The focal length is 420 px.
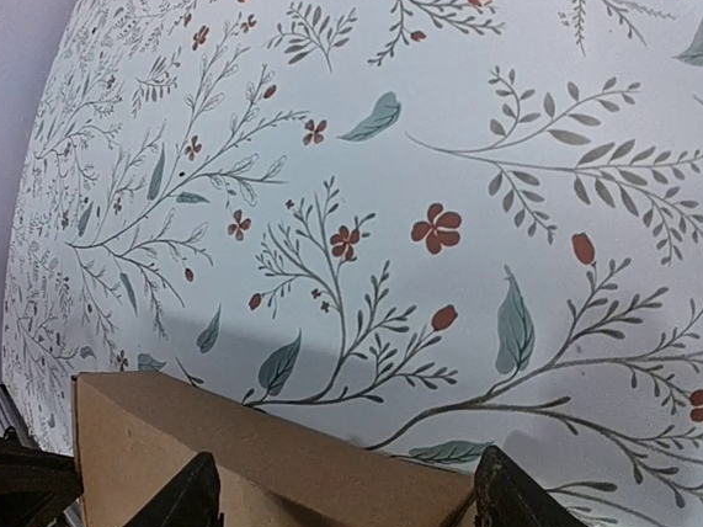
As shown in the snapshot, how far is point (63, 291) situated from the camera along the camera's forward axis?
11.77 inches

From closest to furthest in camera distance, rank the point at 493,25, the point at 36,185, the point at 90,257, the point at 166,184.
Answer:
the point at 493,25 < the point at 166,184 < the point at 90,257 < the point at 36,185

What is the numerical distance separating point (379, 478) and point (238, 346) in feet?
0.302

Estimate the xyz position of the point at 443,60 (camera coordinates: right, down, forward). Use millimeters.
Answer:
(34, -74, 140)

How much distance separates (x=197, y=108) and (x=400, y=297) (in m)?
0.159

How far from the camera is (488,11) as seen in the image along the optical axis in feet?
0.429

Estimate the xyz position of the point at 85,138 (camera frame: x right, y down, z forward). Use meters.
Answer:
(-0.232, -0.109, 0.306)

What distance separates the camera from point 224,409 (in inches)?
6.42

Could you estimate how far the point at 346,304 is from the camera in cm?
15.2

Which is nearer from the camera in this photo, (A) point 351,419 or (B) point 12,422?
(A) point 351,419

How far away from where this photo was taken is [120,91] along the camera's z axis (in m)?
0.278

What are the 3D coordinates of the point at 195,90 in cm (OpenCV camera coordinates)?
(-9.0, -10.0, 21.8)

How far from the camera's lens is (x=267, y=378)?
0.169 m

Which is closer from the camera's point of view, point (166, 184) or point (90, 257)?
point (166, 184)

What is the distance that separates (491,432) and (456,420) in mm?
13

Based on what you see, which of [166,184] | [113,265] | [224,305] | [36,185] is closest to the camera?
[224,305]

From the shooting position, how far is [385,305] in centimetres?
14.4

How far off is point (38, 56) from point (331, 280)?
0.612m

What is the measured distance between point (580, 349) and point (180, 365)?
18.3 cm

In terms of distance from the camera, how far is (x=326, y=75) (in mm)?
167

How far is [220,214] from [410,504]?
15.0 cm

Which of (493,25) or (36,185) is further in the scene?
(36,185)

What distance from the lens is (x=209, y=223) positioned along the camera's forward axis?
0.197 meters
